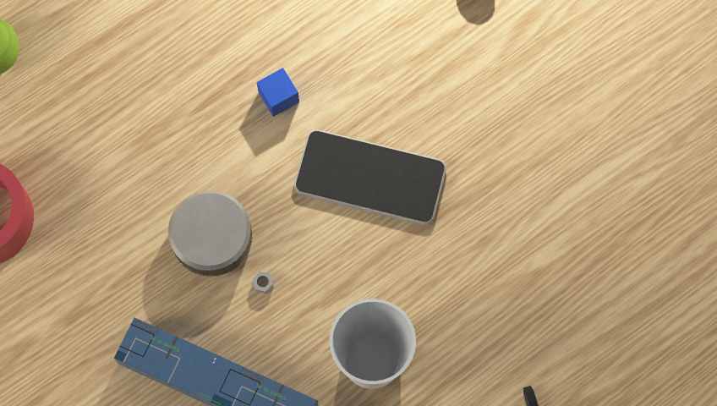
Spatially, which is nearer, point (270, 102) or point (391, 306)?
point (391, 306)

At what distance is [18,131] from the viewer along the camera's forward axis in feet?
5.736

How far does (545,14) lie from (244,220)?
0.403m

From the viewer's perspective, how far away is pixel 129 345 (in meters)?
1.647

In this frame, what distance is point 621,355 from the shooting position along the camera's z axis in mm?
1682

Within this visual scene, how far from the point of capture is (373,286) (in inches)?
67.01

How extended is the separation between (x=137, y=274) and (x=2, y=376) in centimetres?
17.1

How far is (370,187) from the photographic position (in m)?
1.723

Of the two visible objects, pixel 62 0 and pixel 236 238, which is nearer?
pixel 236 238

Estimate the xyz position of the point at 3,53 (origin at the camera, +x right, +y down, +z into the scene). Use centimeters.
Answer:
(-37.2, -15.7, 172.2)

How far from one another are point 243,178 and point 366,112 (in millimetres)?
149

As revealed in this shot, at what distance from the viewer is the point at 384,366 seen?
1.675 meters

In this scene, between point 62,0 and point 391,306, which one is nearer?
point 391,306

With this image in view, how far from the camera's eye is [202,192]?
1696 millimetres

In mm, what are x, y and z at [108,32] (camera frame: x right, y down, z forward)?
(-271, -185, 1779)

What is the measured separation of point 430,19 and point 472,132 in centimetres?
13.6

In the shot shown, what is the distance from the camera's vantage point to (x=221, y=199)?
1691mm

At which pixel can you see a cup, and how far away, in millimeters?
[372, 342], 1682 millimeters

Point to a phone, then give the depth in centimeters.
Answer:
[370,177], 172.6 centimeters
